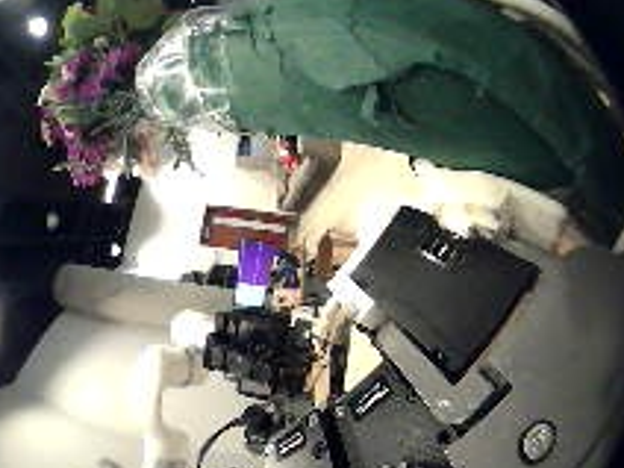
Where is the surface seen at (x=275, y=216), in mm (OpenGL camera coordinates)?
(-758, 383, -4710)

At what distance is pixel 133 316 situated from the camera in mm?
2024

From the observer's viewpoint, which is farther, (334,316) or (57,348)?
(57,348)

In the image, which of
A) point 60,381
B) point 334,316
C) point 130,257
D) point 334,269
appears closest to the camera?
point 334,316

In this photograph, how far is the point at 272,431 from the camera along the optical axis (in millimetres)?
208

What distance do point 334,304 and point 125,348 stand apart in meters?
2.883

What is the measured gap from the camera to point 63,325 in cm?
161.5

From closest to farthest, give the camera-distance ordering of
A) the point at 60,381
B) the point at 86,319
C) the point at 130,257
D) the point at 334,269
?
the point at 334,269
the point at 60,381
the point at 86,319
the point at 130,257

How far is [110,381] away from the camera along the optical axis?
1.351 metres

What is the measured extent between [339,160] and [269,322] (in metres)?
3.057

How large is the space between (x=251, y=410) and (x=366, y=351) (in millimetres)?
569

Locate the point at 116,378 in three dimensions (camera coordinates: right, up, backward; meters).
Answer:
(-1.983, -1.503, -1.412)

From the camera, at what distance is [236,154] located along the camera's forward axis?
14.208ft

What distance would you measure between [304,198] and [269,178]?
116.6cm

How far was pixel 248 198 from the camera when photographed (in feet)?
15.079

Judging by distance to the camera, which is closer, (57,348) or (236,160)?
(57,348)

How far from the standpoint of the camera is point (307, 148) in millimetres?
2926

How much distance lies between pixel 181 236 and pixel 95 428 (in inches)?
140.16

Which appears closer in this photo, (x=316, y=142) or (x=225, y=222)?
(x=316, y=142)

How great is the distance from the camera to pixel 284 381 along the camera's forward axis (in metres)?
0.221

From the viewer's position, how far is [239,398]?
6.001 feet

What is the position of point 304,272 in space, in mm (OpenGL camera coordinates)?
(-45, -261, -1536)

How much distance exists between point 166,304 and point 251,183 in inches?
125.77
